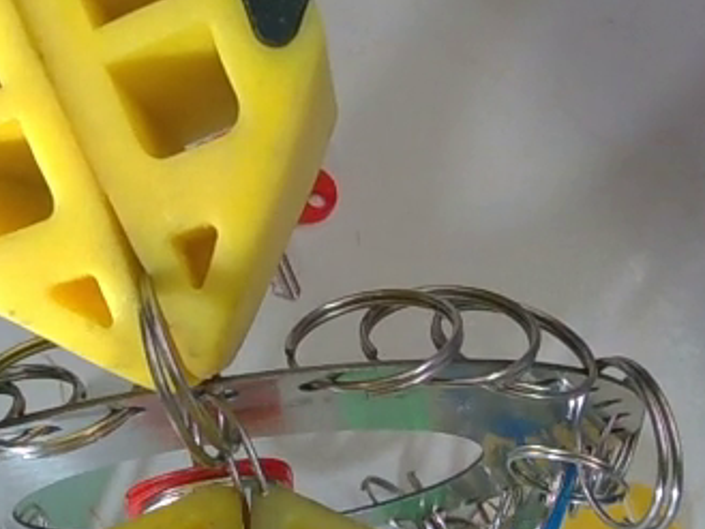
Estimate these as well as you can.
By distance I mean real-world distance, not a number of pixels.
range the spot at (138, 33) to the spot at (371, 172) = 21 centimetres
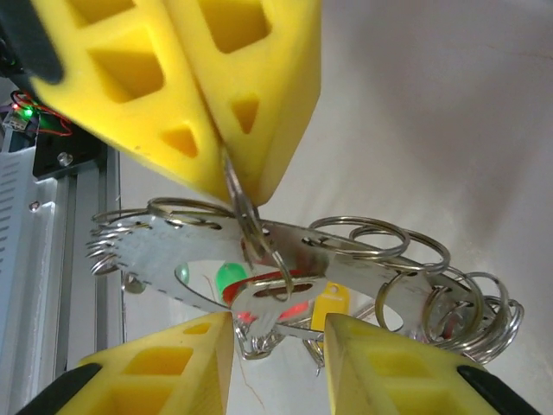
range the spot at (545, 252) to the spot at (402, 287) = 17 centimetres
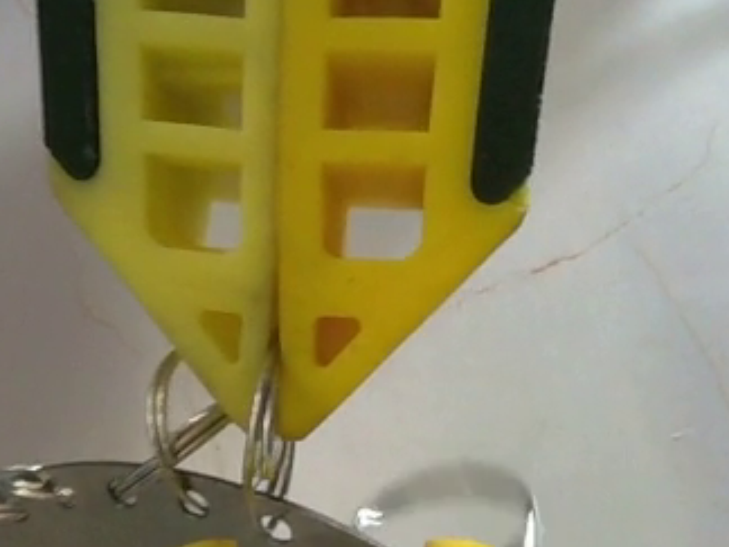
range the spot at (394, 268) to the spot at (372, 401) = 16 centimetres
